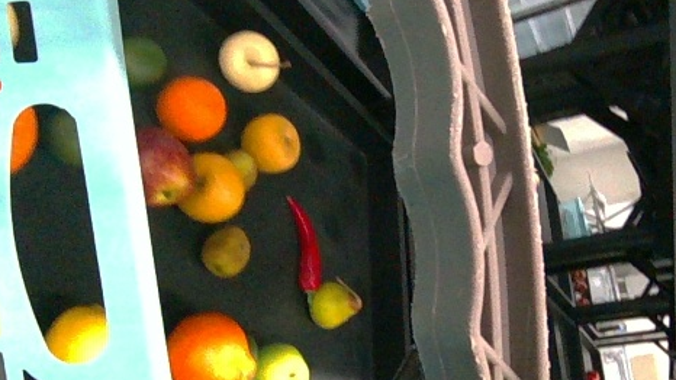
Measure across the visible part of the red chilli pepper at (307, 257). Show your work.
True size: about 13.5 cm
Endpoints: (300, 206), (313, 291)
Size in pixels = sqrt((313 - 300)^2 + (291 - 206)^2) = 86 px
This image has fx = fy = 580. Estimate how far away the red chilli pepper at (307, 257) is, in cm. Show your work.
Distance from the camera = focal length * true size / size in pixels = 580 * 13.5 / 86 = 91.0 cm
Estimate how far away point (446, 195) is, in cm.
7.0
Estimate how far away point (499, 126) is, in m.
0.074
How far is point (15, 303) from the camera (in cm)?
24.4
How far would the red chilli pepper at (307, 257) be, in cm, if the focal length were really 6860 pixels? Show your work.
Distance from the camera = focal length * true size / size in pixels = 6860 * 13.5 / 86 = 1076.9 cm
